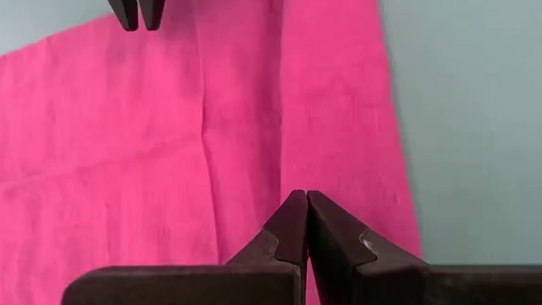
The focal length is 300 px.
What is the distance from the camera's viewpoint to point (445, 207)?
0.380 feet

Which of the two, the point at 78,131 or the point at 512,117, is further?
the point at 78,131

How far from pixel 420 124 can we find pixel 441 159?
0.017 m

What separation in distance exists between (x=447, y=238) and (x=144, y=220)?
14.1 cm

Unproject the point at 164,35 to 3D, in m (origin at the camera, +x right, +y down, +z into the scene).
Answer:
(-0.065, -0.071, 0.184)

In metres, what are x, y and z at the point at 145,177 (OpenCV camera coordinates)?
(-0.068, 0.014, 0.164)

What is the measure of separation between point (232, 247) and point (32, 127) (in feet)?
0.526

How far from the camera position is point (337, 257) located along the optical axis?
6.7 cm

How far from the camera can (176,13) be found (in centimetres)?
18.4

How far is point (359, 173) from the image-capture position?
13.1cm

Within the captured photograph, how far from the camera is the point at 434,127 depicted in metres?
0.126

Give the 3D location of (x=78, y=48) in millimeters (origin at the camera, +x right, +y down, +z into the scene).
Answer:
(-129, -70, 202)

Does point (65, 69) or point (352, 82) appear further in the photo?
point (65, 69)

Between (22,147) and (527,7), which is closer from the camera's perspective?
(527,7)

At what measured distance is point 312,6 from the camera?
0.158 metres

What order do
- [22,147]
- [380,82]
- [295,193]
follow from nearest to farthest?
[295,193]
[380,82]
[22,147]

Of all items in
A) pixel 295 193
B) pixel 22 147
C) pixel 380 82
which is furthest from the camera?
pixel 22 147

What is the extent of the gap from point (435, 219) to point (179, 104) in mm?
137

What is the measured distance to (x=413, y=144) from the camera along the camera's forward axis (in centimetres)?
12.7

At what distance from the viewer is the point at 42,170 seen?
0.608ft

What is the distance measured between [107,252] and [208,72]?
4.34 inches

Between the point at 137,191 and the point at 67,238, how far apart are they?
0.165 ft

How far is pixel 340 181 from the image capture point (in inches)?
5.21
